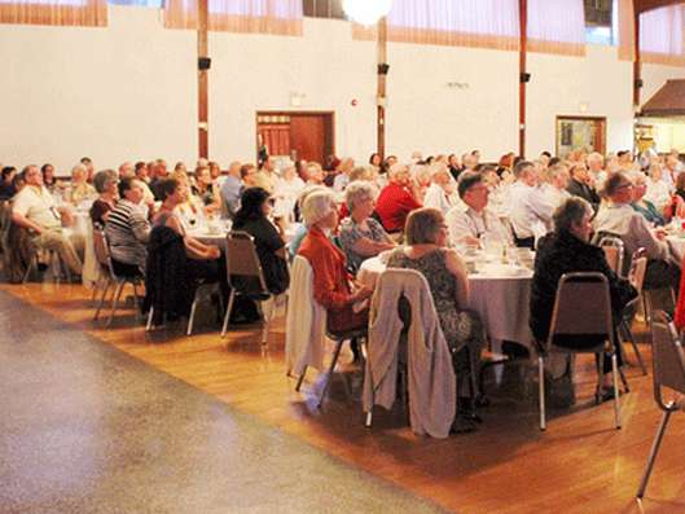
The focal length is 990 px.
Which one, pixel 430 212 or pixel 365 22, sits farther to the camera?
pixel 365 22

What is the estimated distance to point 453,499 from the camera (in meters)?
4.00

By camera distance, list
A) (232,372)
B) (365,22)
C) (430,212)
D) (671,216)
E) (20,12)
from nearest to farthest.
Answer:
(430,212)
(232,372)
(671,216)
(365,22)
(20,12)

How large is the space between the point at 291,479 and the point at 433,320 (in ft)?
3.39

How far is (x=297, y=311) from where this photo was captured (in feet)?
17.8

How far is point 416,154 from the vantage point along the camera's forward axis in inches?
614

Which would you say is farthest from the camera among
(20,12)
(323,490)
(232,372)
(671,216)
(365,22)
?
(20,12)

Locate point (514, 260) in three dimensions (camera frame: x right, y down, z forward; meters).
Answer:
(1.02, 0.02, 5.84)

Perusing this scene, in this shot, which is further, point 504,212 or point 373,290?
point 504,212

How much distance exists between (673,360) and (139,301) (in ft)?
19.2

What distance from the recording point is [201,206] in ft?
33.1

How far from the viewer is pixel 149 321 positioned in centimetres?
762

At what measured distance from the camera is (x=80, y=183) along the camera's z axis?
11.3m

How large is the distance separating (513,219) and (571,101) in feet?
39.1

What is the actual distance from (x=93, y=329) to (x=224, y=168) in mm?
8148

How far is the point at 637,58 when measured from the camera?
2175 centimetres

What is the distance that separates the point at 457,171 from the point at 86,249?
741 cm

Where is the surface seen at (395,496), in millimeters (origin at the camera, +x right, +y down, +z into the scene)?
(216, 973, 4016)

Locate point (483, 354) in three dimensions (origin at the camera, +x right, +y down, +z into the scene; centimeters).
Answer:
(93, 64, 653)

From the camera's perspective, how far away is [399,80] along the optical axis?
17.6 m

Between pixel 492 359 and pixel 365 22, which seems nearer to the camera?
pixel 492 359

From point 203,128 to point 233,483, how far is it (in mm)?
11700

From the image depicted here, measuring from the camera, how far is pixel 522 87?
64.3 ft
